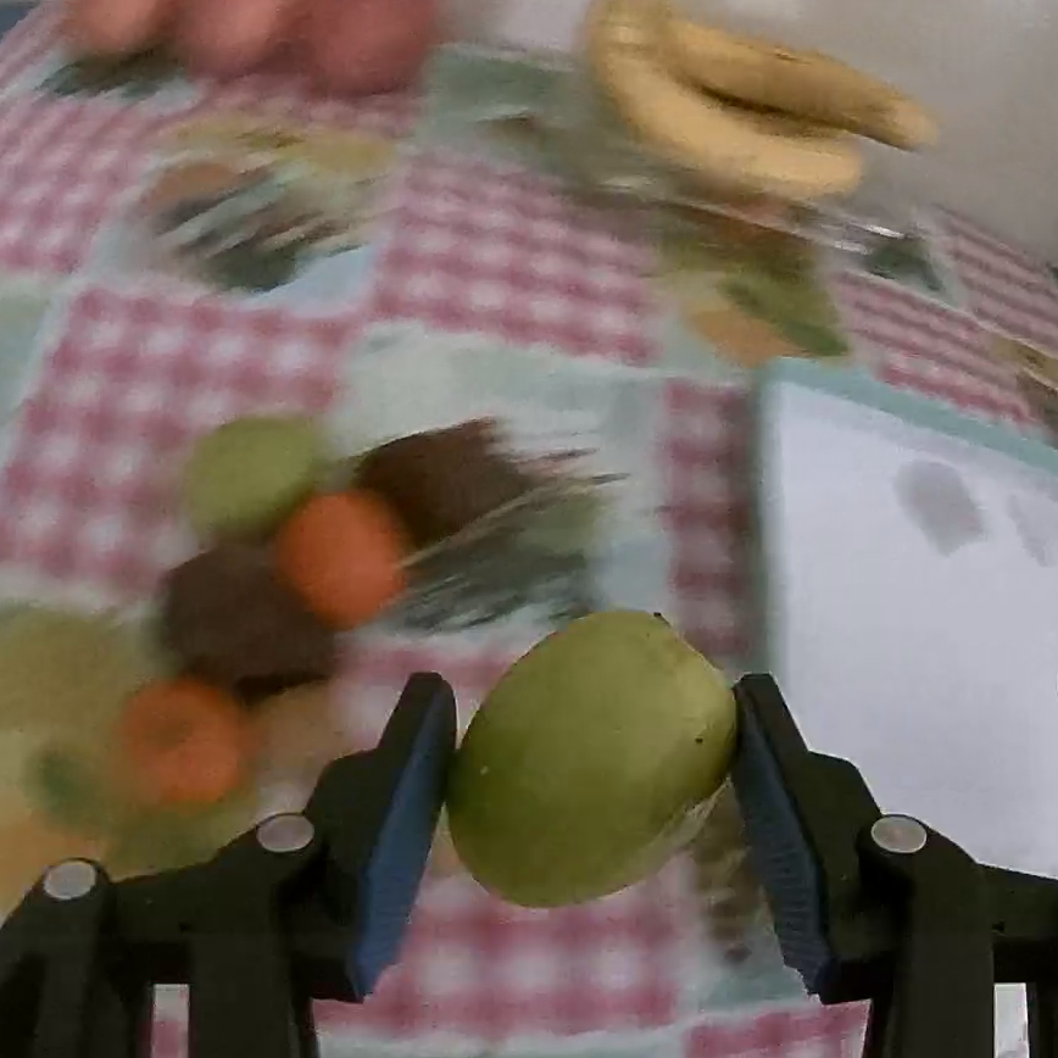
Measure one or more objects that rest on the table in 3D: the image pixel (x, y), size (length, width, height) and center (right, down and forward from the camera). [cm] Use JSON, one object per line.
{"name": "orange fruit", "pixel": [179, 741], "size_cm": [3.9, 3.6, 3.0], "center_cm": [-9.6, 6.2, 18.6]}
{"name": "orange fruit", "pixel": [344, 553], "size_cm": [3.7, 3.5, 3.2], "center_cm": [-5.6, 1.2, 22.0]}

